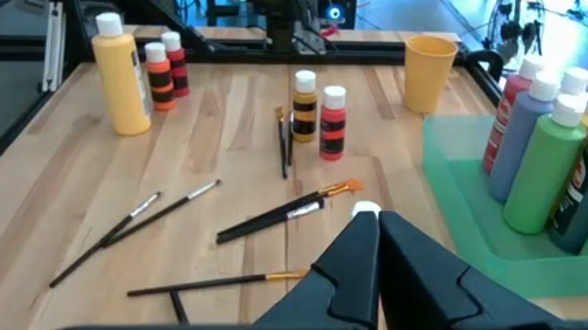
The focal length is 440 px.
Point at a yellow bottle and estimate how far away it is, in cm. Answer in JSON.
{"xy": [115, 51], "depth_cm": 54.9}
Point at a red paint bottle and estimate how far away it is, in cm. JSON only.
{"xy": [332, 140], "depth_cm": 57.9}
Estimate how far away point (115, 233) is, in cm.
46.4
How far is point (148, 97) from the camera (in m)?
0.706
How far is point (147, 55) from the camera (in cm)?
63.2
